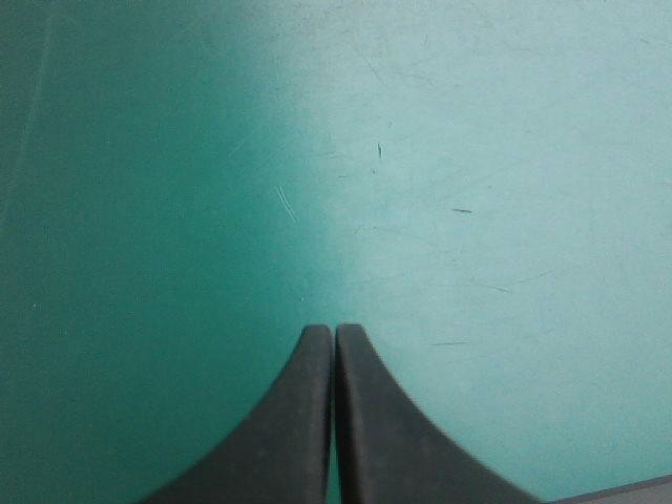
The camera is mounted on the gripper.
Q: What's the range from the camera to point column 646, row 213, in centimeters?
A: 23.5cm
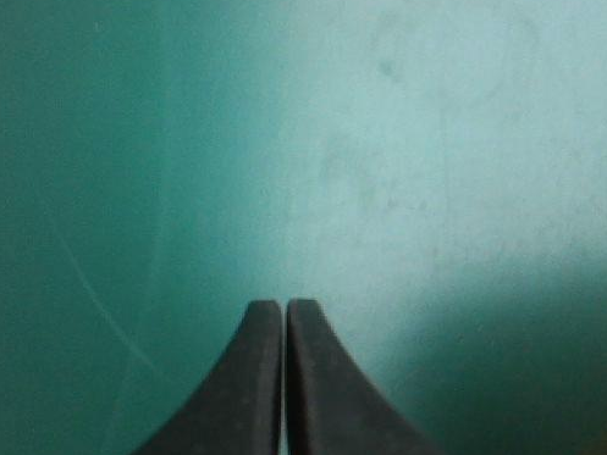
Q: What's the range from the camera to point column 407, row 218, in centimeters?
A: 33.1cm
